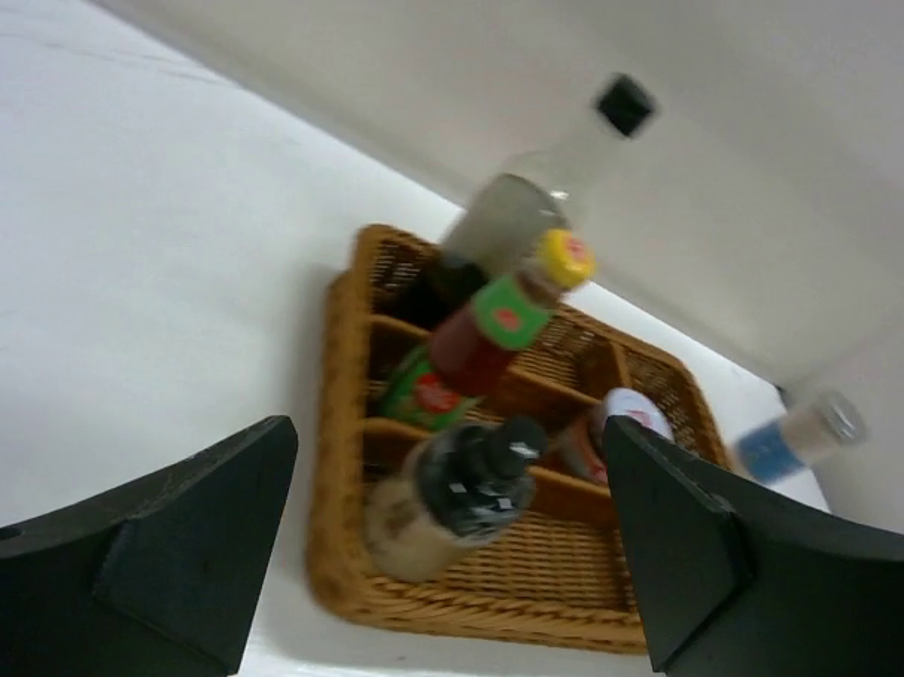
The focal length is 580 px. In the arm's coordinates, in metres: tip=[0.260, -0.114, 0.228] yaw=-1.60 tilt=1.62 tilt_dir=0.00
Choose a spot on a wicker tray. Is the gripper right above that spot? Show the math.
Wicker tray: at (551, 584)
Spot straight below the gripper: (204, 651)
Error right in the picture ≈ 0.221 m
Error up in the picture ≈ 0.080 m
Picture right, in the arm's axes = (cos(yaw), sin(yaw)) = (cos(-1.60), sin(-1.60)) = (-0.029, -1.000)
Picture up, in the arm's axes = (-sin(yaw), cos(yaw)) = (1.000, -0.029)
Move = error right × picture right + error up × picture up = 0.221 × (-0.029, -1.000) + 0.080 × (1.000, -0.029) = (0.074, -0.223) m
Goal = tip + move = (0.260, -0.114) + (0.074, -0.223) = (0.334, -0.337) m
Distance to move = √(0.074² + (-0.223)²) = 0.235 m
Lined up (within 0.02 m)? 0.235 ≥ 0.02, so no
